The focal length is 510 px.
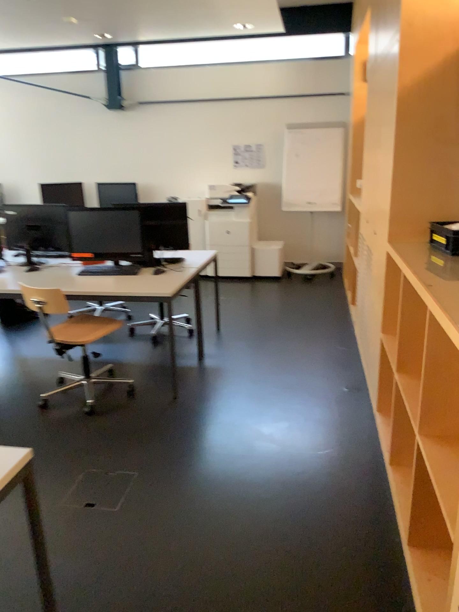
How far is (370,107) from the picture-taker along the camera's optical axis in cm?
262

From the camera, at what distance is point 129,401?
10.7 feet

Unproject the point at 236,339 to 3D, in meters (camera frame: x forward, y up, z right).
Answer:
(4.29, -0.34, 0.07)

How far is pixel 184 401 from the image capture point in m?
3.26

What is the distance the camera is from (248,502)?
233 centimetres

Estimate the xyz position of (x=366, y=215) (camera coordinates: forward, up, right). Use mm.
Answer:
(2914, 482, 787)

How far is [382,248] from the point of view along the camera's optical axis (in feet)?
8.66

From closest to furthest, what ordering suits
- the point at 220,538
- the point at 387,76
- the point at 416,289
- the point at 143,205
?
the point at 416,289 → the point at 220,538 → the point at 387,76 → the point at 143,205

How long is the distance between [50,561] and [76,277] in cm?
186

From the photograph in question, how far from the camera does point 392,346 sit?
2432mm

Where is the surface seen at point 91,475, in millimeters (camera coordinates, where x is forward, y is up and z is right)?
(2547, -884, -689)

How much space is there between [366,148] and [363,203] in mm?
311

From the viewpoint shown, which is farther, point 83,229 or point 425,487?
point 83,229

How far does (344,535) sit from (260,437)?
824 millimetres

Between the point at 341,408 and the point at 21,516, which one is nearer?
the point at 21,516

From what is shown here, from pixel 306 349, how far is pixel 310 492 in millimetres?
1830

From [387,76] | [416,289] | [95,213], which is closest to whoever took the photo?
[416,289]

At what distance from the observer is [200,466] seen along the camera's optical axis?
8.53 feet

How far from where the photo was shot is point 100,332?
10.6ft

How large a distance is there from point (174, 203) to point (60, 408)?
70.0 inches

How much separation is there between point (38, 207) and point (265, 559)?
10.4ft

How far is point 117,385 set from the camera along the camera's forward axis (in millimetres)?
3377

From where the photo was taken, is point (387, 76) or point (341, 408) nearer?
point (387, 76)
